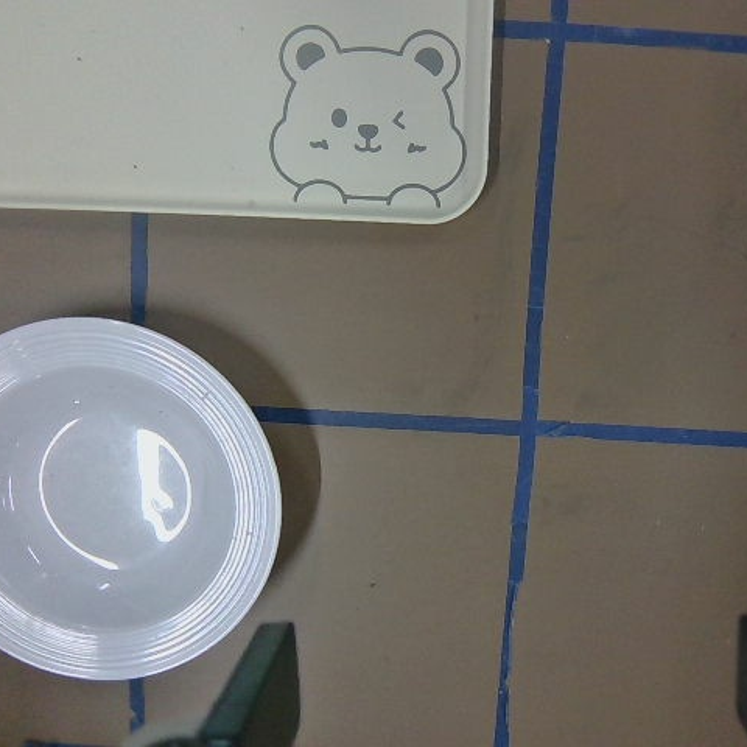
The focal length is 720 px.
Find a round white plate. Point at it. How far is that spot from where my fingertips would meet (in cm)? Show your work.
Where the fingertips would meet: at (512, 634), depth ~ 16.0 cm
Round white plate: at (119, 483), depth ~ 45.7 cm
Ahead = object depth - fingertip depth = 45.7 - 16.0 = 29.7 cm
Right of the fingertips ~ -22.6 cm
Down from the fingertips ~ 1.2 cm
Distance = sqrt(ahead**2 + right**2 + down**2) = sqrt(29.7**2 + (-22.6)**2 + 1.2**2) = 37.3 cm
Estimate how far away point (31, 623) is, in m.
0.449
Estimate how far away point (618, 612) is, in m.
0.480
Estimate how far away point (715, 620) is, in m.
0.482
